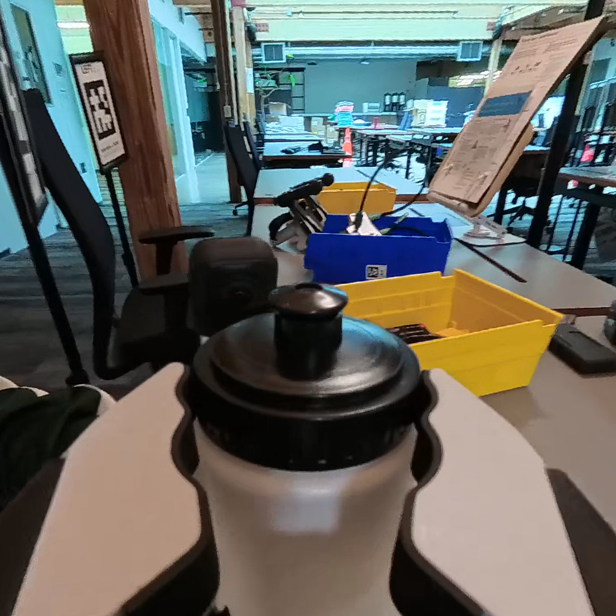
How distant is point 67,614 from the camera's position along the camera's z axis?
5.5 centimetres

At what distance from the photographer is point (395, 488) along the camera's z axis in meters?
0.124

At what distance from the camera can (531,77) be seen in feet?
4.075

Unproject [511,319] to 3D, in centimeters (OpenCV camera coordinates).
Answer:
(28.1, 2.9, 62.5)

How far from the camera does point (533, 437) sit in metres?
0.488

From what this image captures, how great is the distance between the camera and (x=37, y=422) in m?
0.348

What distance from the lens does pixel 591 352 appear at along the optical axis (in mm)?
635

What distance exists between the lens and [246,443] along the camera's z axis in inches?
4.39

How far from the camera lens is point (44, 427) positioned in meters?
0.346

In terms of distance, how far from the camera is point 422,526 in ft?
0.233
